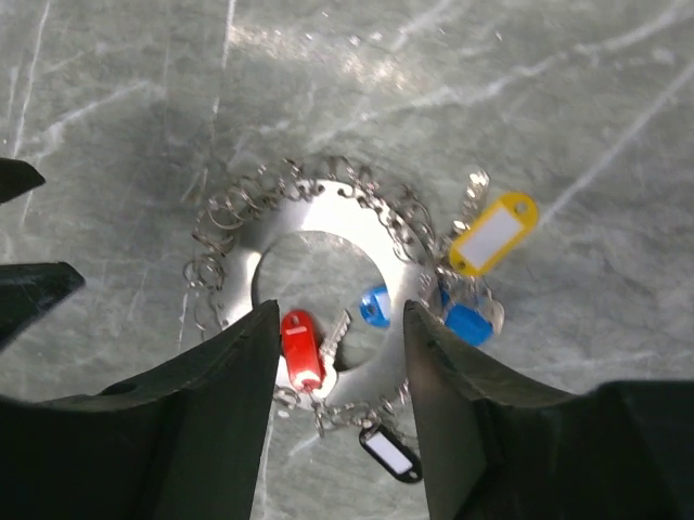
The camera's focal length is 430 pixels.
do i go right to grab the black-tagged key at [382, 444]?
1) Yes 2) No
1
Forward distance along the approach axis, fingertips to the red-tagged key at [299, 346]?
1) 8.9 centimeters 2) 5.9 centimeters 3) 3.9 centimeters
3
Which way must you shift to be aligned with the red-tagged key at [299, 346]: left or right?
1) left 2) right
1
